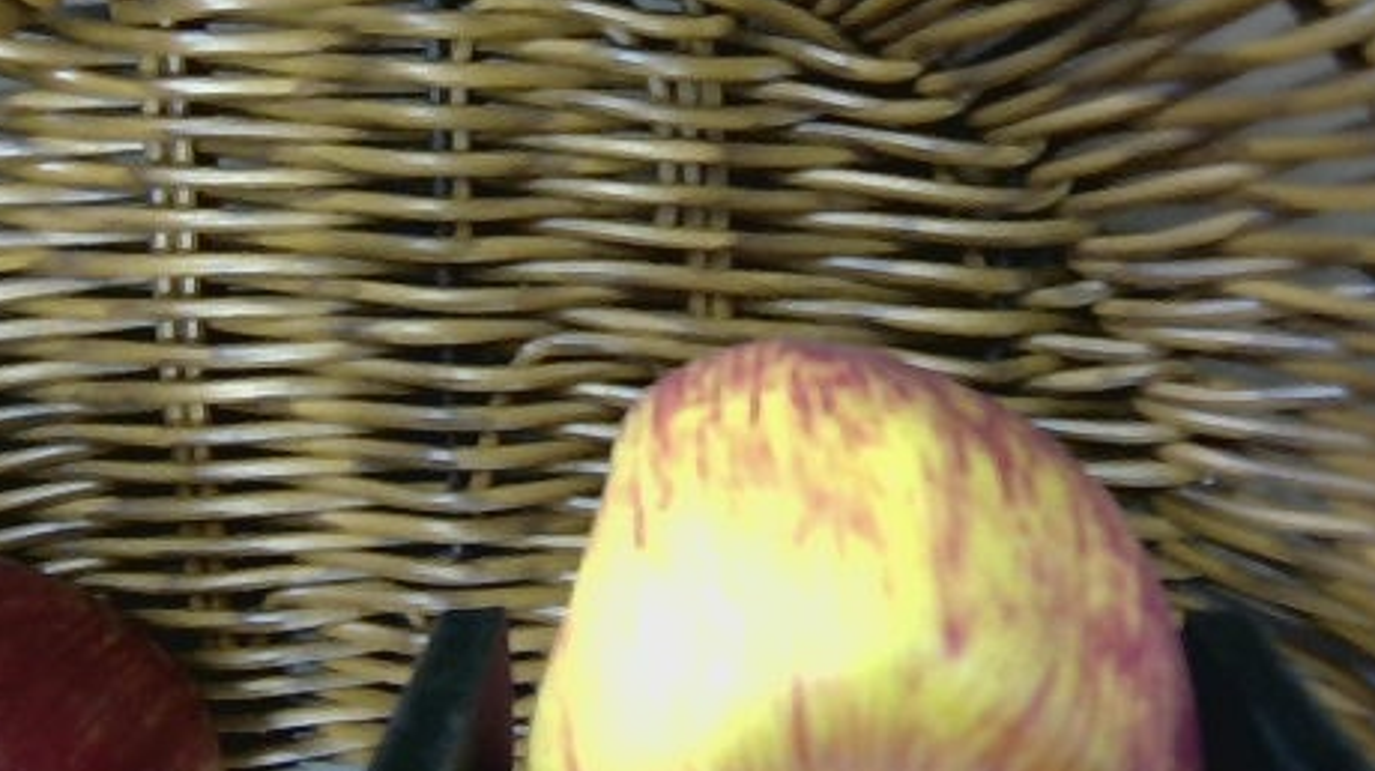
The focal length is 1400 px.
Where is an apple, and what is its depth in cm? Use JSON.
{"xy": [865, 688], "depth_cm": 10.9}
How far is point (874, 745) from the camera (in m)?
0.109
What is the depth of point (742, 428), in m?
0.125
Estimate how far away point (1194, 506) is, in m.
0.184
